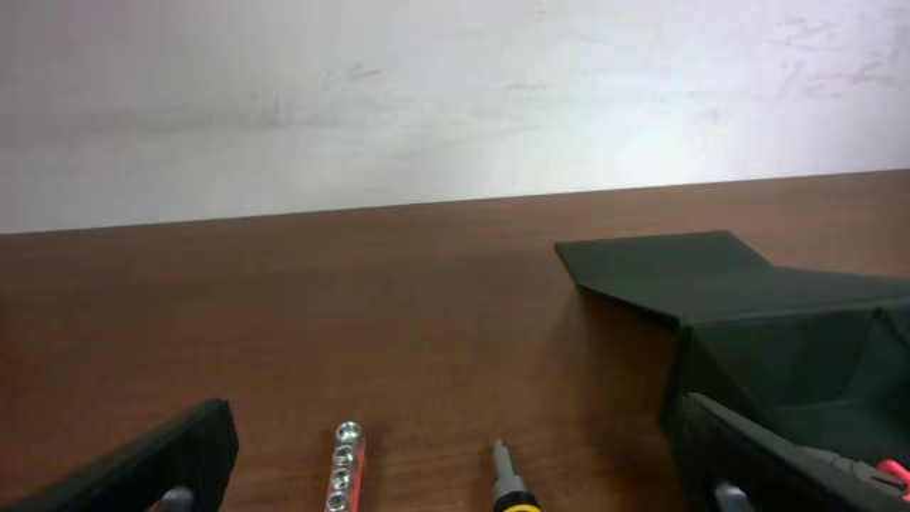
in-plane offset from the tool axis to the screwdriver	Right 1 inch, down 6 inches
fingertip approach distance the screwdriver	4 inches
